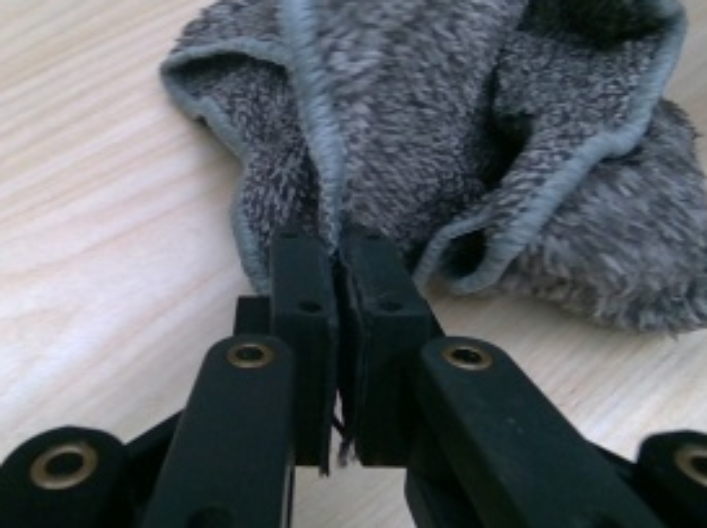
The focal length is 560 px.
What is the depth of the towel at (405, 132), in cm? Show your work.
Actual size: about 12.4 cm
Endpoints: (216, 132), (695, 132)
Apparent size = 695 - 216 = 479 px
Distance = focal length * actual size / apparent size = 560 * 12.4 / 479 = 14.5 cm
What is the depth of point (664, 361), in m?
0.14
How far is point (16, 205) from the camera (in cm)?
16.0
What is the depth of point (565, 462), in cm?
5.5
